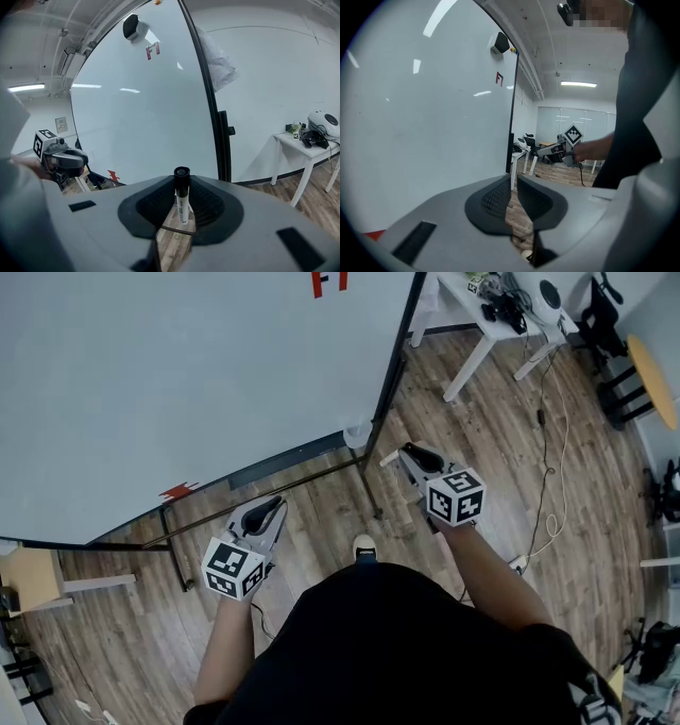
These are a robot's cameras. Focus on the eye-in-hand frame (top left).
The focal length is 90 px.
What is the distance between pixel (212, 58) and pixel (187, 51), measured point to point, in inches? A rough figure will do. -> 3 inches
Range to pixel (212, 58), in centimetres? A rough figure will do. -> 20 centimetres
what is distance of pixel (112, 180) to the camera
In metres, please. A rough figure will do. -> 0.60 metres
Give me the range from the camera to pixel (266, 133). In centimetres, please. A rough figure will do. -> 41 centimetres
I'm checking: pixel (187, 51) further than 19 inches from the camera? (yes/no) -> no
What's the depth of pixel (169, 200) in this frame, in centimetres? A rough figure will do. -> 9 centimetres
